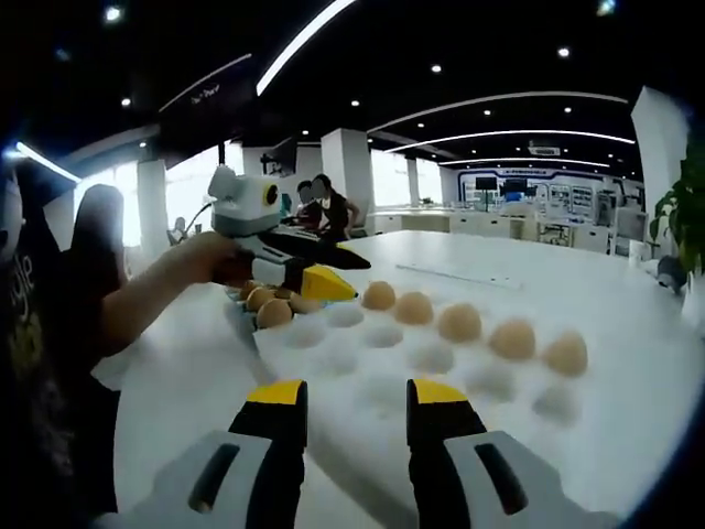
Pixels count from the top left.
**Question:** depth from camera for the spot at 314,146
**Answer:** 4.825 meters

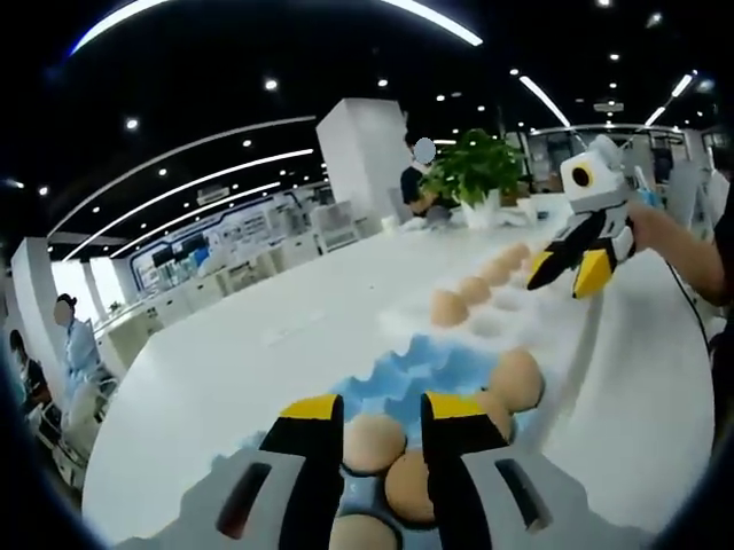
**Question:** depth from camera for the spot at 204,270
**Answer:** 2.142 meters

